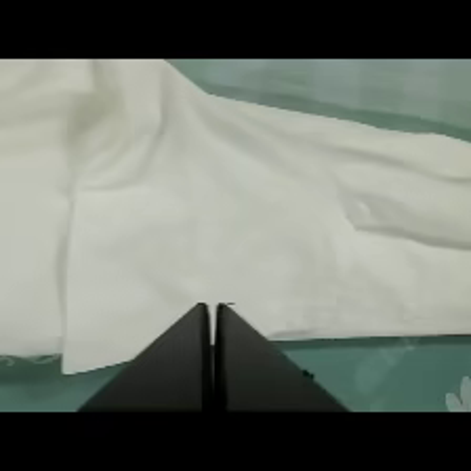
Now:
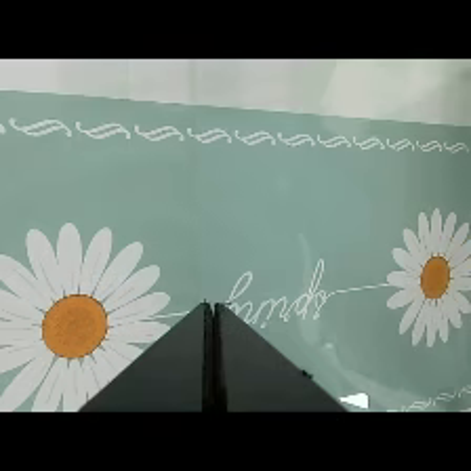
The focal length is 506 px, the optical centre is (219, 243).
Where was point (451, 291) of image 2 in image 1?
out of view
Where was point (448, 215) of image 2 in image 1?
out of view
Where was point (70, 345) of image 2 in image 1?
out of view
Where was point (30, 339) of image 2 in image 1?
out of view
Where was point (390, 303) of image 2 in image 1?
out of view
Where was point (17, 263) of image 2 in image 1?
out of view
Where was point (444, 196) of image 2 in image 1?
out of view
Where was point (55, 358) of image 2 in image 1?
out of view
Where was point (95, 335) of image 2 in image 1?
out of view
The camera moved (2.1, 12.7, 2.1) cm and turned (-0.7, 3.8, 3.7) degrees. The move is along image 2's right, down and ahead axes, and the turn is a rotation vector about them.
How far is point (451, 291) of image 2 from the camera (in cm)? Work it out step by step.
Match in image 1: out of view, so can't triangulate
Depth ≈ 45.6 cm
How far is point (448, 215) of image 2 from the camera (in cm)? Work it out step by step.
Match in image 1: out of view, so can't triangulate
Depth ≈ 44.6 cm
